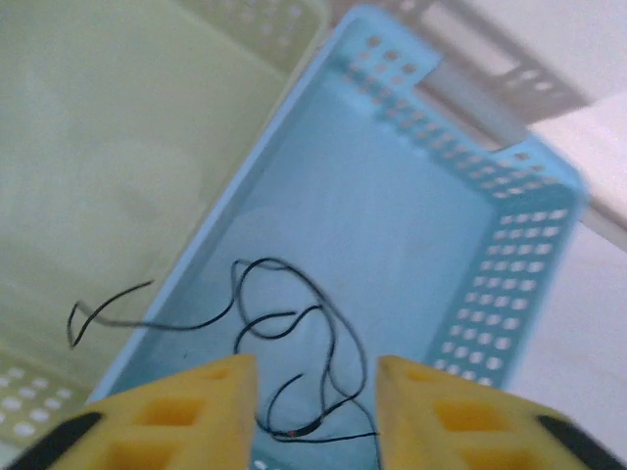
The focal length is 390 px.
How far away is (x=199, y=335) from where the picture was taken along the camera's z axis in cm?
26.8

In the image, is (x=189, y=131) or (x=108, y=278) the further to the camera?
(x=189, y=131)

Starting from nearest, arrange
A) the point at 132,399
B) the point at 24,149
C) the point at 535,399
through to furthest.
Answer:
the point at 132,399 < the point at 24,149 < the point at 535,399

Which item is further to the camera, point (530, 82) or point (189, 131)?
point (530, 82)

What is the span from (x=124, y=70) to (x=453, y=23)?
239 mm

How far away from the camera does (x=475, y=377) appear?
0.253 m

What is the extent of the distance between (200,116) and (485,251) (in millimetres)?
248

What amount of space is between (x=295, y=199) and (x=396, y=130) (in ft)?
0.334

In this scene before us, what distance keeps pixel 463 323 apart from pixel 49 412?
0.877 feet

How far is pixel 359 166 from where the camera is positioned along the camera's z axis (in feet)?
1.010

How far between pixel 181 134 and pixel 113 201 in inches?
2.60

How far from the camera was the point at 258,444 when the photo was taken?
273 millimetres

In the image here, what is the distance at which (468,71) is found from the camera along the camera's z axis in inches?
12.44

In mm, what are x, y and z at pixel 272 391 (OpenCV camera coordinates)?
(-28, 113, 278)

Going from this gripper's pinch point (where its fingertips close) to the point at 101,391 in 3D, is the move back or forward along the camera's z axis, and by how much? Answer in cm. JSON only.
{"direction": "forward", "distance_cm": 8.7}

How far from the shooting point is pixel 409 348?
0.306 m

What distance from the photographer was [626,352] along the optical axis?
0.372m

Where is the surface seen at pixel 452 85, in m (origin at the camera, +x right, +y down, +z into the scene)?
(0.093, -0.099, 0.252)

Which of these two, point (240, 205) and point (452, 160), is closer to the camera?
point (240, 205)

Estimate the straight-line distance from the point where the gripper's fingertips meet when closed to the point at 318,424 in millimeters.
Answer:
217

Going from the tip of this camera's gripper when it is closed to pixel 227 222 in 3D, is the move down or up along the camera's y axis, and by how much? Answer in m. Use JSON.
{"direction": "up", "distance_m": 0.042}

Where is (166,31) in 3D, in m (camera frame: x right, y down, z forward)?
(-0.106, -0.148, 0.278)

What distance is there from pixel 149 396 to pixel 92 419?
0.033 feet

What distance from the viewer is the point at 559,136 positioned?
1.097 feet

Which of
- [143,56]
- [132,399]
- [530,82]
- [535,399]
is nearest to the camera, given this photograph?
[132,399]

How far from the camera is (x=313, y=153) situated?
0.975ft

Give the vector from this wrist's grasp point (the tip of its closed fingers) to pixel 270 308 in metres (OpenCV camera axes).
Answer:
(-0.031, 0.020, 0.187)
